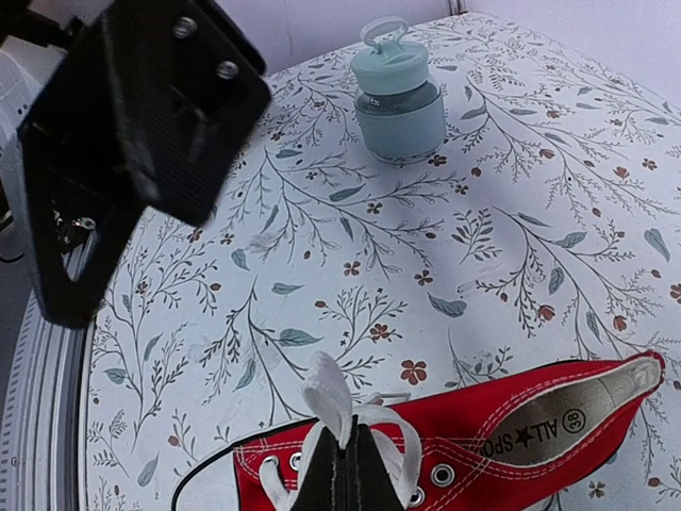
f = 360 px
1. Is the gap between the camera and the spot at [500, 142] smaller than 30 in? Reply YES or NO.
YES.
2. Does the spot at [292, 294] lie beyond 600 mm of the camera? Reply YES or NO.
NO.
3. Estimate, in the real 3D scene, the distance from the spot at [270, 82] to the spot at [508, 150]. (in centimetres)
41.9 cm.
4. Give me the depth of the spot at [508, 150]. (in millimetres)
305 mm.
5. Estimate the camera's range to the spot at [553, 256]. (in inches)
8.9 in.
